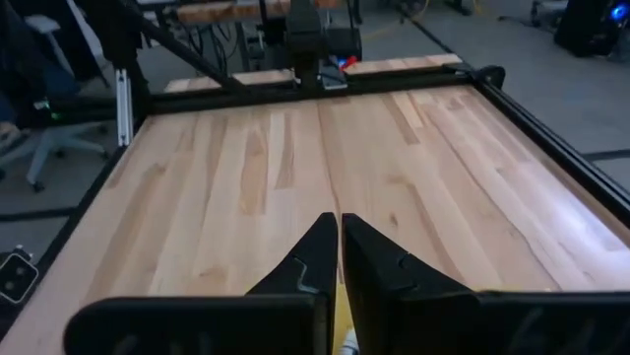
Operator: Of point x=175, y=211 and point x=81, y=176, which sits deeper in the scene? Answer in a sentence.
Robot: Point x=81, y=176 sits farther back.
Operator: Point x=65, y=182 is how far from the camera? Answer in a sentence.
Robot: I'd estimate 1940 mm.
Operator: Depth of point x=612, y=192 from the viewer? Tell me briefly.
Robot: 415 mm from the camera.
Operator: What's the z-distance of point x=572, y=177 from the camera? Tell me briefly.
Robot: Maybe 463 mm.
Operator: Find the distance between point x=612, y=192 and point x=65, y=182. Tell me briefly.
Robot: Looks like 2443 mm.
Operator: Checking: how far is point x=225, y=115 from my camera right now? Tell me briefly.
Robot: About 683 mm.
